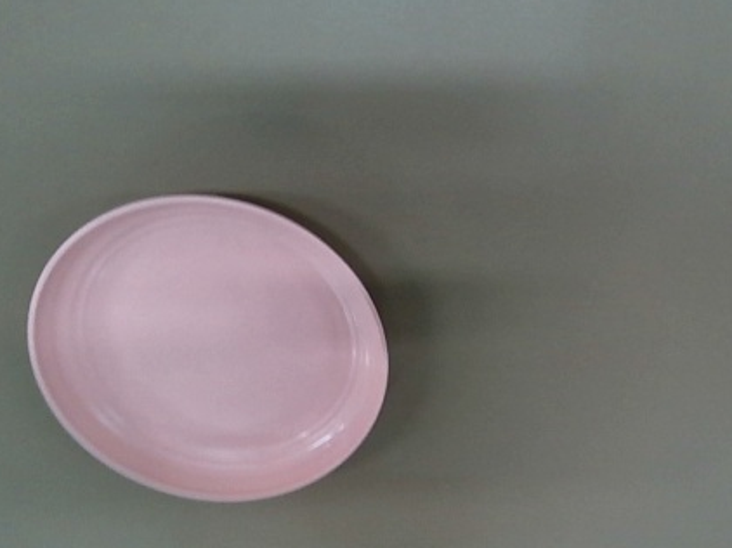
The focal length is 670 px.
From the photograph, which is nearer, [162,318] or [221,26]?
[221,26]

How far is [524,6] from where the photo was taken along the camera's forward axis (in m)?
0.333

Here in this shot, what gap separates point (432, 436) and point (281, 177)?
19.1 cm

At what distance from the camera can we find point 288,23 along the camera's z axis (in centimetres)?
34.1

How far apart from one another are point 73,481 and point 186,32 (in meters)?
0.296

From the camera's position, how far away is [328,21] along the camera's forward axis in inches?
13.38

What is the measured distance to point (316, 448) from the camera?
1.379 feet

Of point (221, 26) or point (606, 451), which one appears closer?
point (221, 26)

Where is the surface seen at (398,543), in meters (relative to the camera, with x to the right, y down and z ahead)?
(0.023, 0.195, 0.471)

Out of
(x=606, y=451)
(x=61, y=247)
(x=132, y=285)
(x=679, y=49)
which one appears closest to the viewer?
(x=679, y=49)

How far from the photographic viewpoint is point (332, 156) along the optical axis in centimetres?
36.5

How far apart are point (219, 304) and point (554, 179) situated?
20.2cm

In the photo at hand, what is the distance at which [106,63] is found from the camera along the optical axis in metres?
0.351

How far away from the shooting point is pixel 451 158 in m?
0.363

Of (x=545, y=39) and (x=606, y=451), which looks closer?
(x=545, y=39)

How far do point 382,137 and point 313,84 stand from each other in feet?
0.142

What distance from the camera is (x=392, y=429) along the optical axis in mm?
432

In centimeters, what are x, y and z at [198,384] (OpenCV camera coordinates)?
(-10.2, 6.8, 42.0)

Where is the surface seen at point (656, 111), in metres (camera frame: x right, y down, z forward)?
(0.154, -0.086, 0.349)

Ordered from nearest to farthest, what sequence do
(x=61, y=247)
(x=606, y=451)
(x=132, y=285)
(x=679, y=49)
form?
(x=679, y=49), (x=61, y=247), (x=132, y=285), (x=606, y=451)

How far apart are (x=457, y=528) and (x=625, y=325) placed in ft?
0.623

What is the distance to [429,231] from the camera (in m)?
0.379

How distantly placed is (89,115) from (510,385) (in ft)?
0.919
